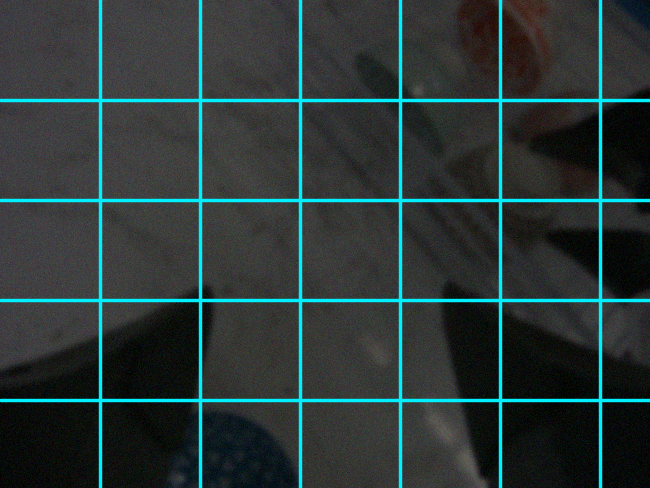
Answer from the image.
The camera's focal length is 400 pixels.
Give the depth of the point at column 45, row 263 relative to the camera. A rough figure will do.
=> About 31 cm.
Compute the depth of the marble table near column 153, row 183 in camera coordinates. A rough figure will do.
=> About 35 cm.
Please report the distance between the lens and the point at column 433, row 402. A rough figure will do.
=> About 33 cm.
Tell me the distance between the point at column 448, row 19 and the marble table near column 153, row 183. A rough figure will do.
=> About 42 cm.
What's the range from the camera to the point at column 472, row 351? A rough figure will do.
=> About 12 cm.
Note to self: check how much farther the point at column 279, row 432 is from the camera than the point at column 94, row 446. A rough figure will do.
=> About 22 cm.
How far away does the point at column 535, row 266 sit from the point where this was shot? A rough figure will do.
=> About 40 cm.
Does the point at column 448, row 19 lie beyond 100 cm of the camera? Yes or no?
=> No.
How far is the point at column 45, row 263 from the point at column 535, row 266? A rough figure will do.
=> About 44 cm.
